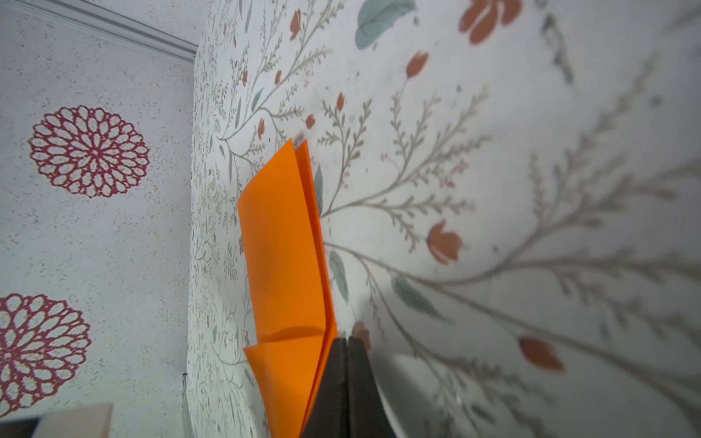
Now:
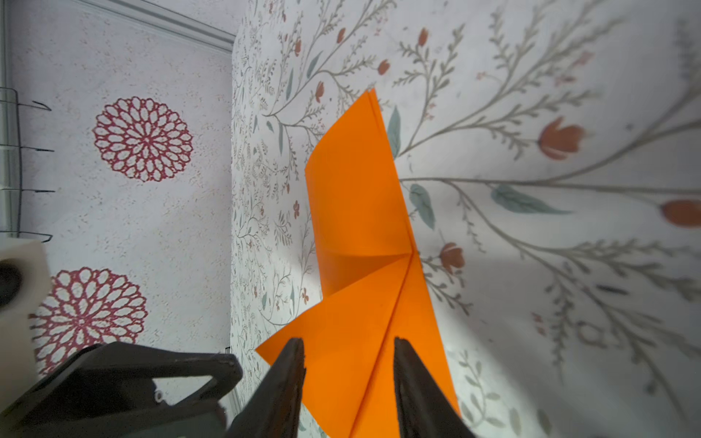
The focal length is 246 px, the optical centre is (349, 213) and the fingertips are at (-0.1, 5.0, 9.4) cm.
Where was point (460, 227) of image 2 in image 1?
[367, 308]
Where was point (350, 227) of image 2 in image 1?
[282, 279]
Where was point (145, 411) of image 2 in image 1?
out of view
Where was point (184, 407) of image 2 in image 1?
out of view
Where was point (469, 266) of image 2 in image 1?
[374, 352]
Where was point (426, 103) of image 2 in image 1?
[342, 170]
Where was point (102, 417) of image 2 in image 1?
out of view
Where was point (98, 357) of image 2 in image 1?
out of view
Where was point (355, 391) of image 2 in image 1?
out of view
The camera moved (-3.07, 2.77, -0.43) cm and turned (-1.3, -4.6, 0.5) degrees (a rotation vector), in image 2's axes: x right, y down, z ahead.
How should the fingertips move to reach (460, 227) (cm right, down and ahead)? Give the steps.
In image 1: (367, 308)
Lens distortion: small
With the camera's turn undone = (367, 308) rotated by (1.3, 4.6, -0.5) degrees = (388, 302)
Parallax in y = 302 − 227 = 75 px
Pixels from centre = 302 − 213 = 89 px
Depth = (focal length × move down − pixels from centre × move ahead) ÷ parallax = (246 × 2.77 − 89 × (-0.43)) ÷ 75 = (681.42 − (-38.27)) ÷ 75 = 719.69 ÷ 75 = 9.6 cm
Right of the camera = (x − centre x) × depth ÷ focal length = (460 − 349) × 9.6 ÷ 246 = 4.3 cm
Down from the camera = (y − centre y) × depth ÷ focal length = (227 − 213) × 9.6 ÷ 246 = 0.5 cm
From the fingertips = (right, down, depth) − fingertips = (4.3, 0.5, 9.6) − (-0.1, 5.0, 9.4) = (4.4, -4.5, 0.2) cm
Would the fingertips close on that exact spot? no
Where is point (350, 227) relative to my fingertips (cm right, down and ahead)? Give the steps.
In image 1: (282, 279)
Lens distortion: small
With the camera's turn undone = (282, 279) rotated by (1.3, 4.6, -0.5) degrees = (304, 272)
Parallax in x = 304 − 350 = -46 px
Pixels from centre = 304 − 349 = -45 px
Depth = (focal length × move right − pixels from centre × move ahead) ÷ parallax = (246 × (-3.07) − (-45) × (-0.43)) ÷ (-46) = (-755.22 − 19.35) ÷ (-46) = -774.57 ÷ (-46) = 16.8 cm
Right of the camera = (x − centre x) × depth ÷ focal length = (350 − 349) × 16.8 ÷ 246 = 0.1 cm
Down from the camera = (y − centre y) × depth ÷ focal length = (227 − 213) × 16.8 ÷ 246 = 1.0 cm
From the fingertips = (right, down, depth) − fingertips = (0.1, 1.0, 16.8) − (-0.1, 5.0, 9.4) = (0.2, -4.0, 7.4) cm
Would the fingertips close on that exact spot? no
